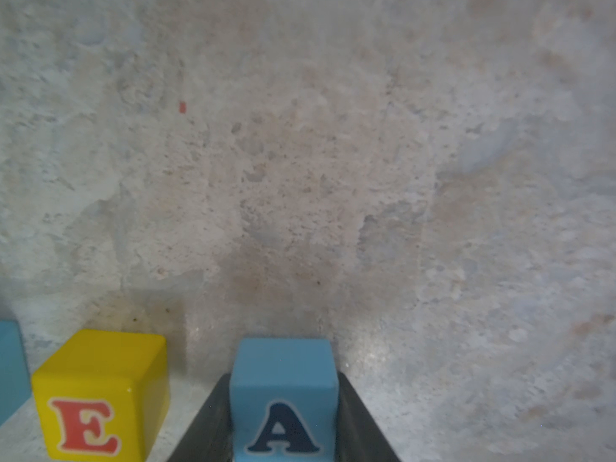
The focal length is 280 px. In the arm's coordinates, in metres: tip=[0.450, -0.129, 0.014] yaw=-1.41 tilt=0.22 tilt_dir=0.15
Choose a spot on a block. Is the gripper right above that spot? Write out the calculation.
Block: at (280, 398)
Where the gripper would land: (285, 382)
Gap right in the picture ≈ -0.001 m
Gap up in the picture ≈ 0.013 m (measured parallel to the ground, though from here the point appears below the landing spot)
Picture right, in the arm's axes = (cos(yaw), sin(yaw)) = (cos(-1.41), sin(-1.41)) = (0.160, -0.987)
Picture up, in the arm's axes = (-sin(yaw), cos(yaw)) = (0.987, 0.160)
Move = gap right · picture right + gap up · picture up = -0.001 · (0.160, -0.987) + 0.013 · (0.987, 0.160) = (0.013, 0.003) m
Goal = tip + move = (0.450, -0.129) + (0.013, 0.003) = (0.463, -0.126) m
Distance to move = √(0.013² + 0.003²) = 0.013 m
Lined up (within 0.02 m)? 0.013 < 0.02, so yes
